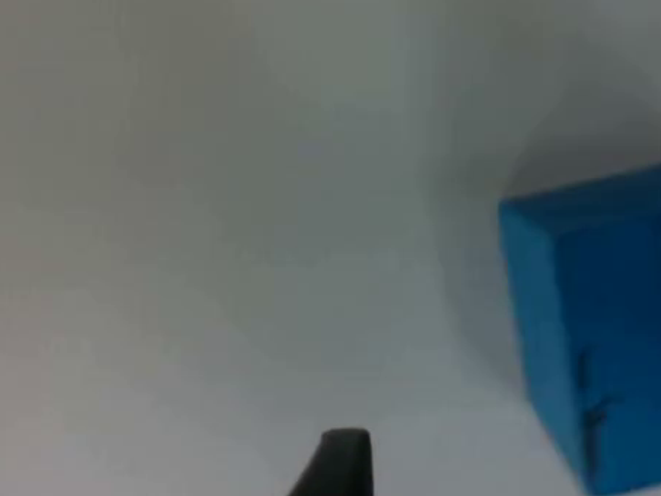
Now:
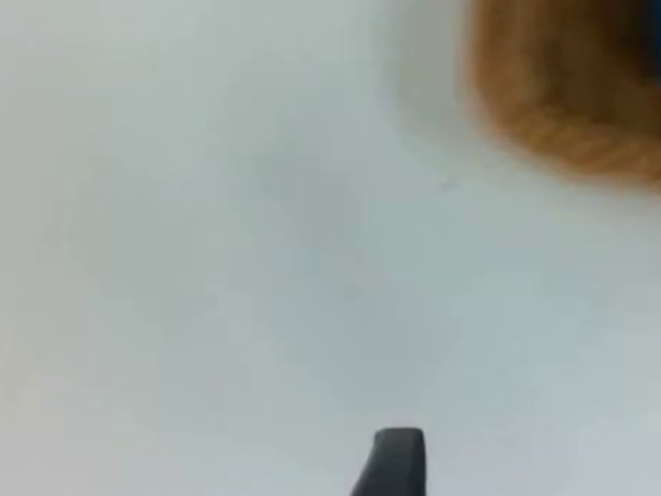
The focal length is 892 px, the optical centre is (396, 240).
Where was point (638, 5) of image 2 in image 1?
out of view
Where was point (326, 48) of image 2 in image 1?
out of view
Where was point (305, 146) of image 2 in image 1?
out of view
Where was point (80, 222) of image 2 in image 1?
out of view
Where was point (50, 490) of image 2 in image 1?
out of view
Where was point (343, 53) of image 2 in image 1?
out of view
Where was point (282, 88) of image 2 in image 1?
out of view
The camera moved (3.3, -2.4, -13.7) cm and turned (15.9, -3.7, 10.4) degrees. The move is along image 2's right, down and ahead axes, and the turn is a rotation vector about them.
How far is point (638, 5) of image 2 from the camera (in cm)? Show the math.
In image 1: out of view, so can't triangulate
Depth by eye ≈ 34.8 cm
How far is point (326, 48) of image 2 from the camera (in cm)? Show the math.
In image 1: out of view, so can't triangulate
Depth by eye ≈ 35.8 cm
